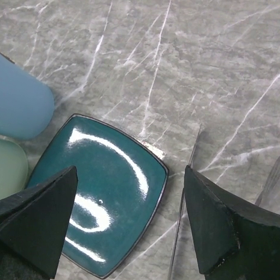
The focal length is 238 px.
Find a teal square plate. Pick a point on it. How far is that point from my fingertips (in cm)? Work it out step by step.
Where the fingertips would meet: pixel (129, 172), depth ≈ 14.9 cm
Teal square plate: pixel (100, 199), depth ≈ 32.7 cm
Ahead = object depth − fingertip depth = 32.7 − 14.9 = 17.8 cm
Right of the fingertips ≈ -4.6 cm
Down from the fingertips ≈ 5.9 cm
Total distance = √(ahead² + right² + down²) = √(17.8² + (-4.6)² + 5.9²) = 19.3 cm
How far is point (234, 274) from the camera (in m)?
0.074
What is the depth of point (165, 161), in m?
0.335
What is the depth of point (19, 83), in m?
0.313
